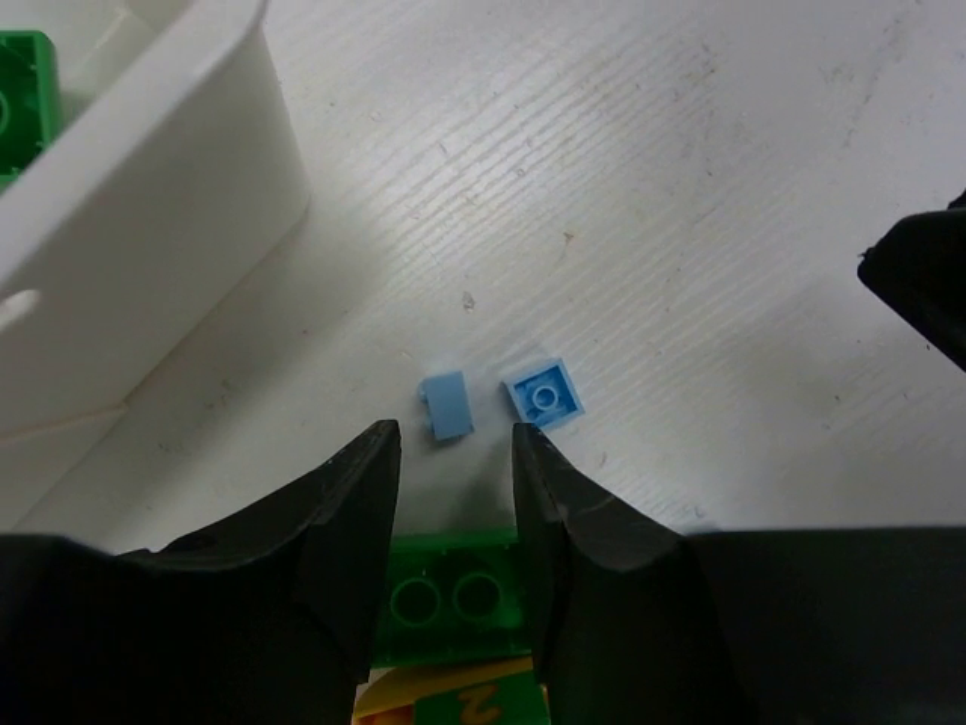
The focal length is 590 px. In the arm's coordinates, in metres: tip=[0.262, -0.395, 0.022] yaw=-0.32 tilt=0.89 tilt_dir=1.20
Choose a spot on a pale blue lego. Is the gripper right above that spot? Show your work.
Pale blue lego: at (545, 396)
Spot straight below the gripper: (462, 431)
Gap right in the image ≈ 0.022 m
Gap up in the image ≈ 0.009 m
Image right, in the arm's axes = (cos(yaw), sin(yaw)) = (cos(-0.32), sin(-0.32)) = (0.949, -0.315)
Image up, in the arm's axes = (-sin(yaw), cos(yaw)) = (0.315, 0.949)
Move = gap right × image right + gap up × image up = 0.022 × (0.949, -0.315) + 0.009 × (0.315, 0.949) = (0.024, 0.002) m
New position = tip + move = (0.262, -0.395) + (0.024, 0.002) = (0.286, -0.393) m
Length of the move = √(0.024² + 0.002²) = 0.024 m
Lined up (within 0.02 m)? 0.024 ≥ 0.02, so no
